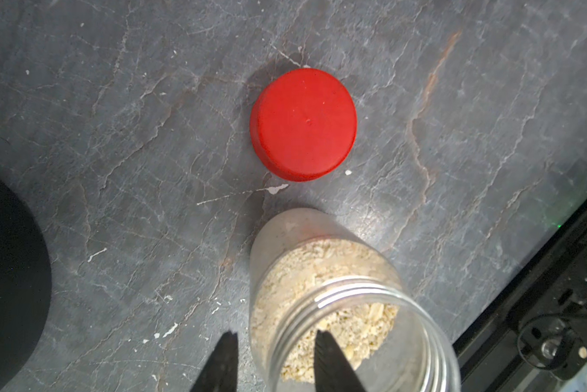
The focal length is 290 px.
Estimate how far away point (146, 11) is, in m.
0.194
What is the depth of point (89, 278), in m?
0.204
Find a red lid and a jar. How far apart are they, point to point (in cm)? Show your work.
Red lid: at (304, 114), depth ≈ 18.0 cm
Jar: at (310, 284), depth ≈ 11.0 cm
Gap across the image ≈ 7.6 cm
Depth gap = 18.0 − 11.0 = 7.0 cm
Straight-line distance = √(gap across the image² + depth gap²) = √(7.6² + 7.0²) = 10.3 cm
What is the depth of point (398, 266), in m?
0.224
